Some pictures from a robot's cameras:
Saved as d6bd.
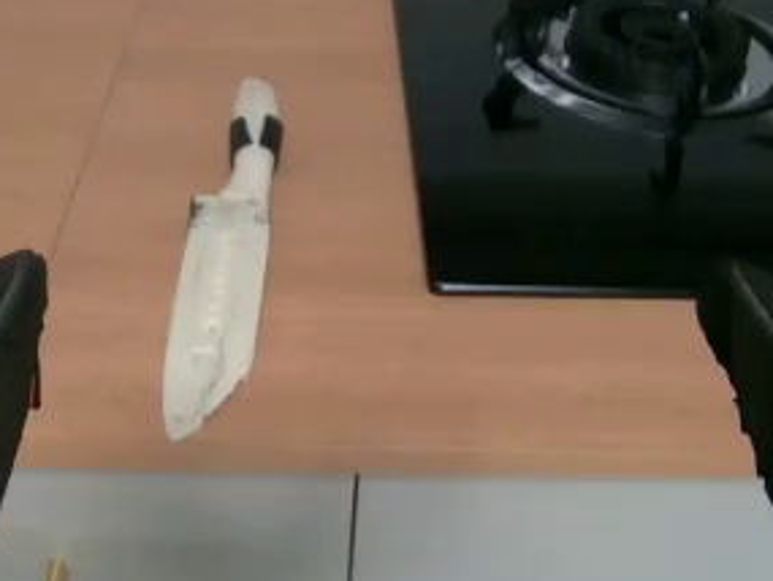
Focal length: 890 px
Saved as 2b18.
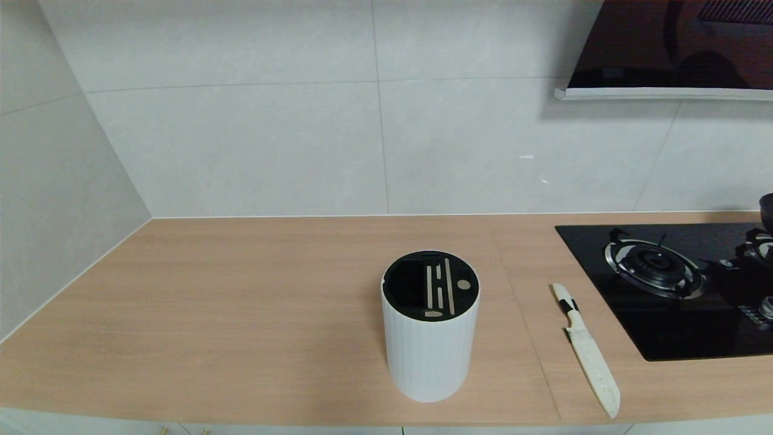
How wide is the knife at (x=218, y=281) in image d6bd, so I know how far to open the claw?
Around 0.04 m.
